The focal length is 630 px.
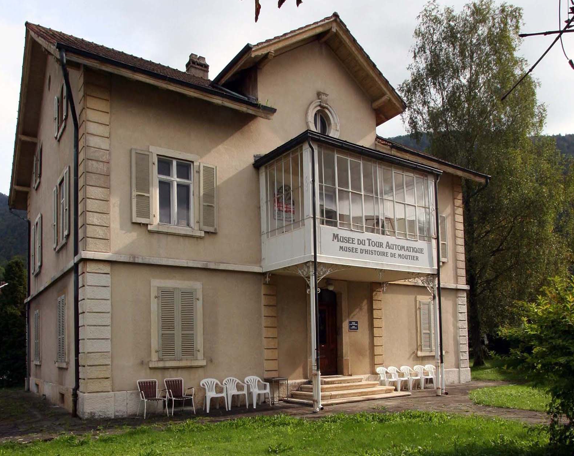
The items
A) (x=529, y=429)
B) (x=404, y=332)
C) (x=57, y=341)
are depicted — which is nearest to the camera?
(x=529, y=429)

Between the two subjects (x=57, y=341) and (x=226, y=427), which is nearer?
(x=226, y=427)

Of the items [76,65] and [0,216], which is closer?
[76,65]

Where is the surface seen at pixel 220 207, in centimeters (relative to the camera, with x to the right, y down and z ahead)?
(-153, -48, 1457)

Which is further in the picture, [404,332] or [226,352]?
[404,332]

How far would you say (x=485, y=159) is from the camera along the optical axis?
971 inches

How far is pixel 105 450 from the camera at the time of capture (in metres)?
8.60

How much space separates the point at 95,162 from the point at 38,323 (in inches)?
323

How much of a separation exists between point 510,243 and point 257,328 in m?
13.7

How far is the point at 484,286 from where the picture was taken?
84.3ft

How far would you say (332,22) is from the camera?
54.8 ft

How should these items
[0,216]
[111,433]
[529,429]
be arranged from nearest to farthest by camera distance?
[529,429] → [111,433] → [0,216]

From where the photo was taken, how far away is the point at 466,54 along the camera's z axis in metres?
26.0

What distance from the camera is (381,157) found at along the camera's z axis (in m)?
15.3

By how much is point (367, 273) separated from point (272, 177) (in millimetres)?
3398

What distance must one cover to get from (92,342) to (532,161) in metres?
19.3

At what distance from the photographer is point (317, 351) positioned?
1312cm

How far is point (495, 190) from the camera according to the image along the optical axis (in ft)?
80.5

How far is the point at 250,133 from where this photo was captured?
15463 millimetres

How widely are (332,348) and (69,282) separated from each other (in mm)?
6989

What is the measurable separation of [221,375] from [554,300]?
8.17 m

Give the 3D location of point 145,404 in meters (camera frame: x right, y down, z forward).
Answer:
(-2.75, 3.42, 12.40)

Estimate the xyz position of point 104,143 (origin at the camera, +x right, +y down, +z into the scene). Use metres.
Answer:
(-3.75, -1.74, 12.97)
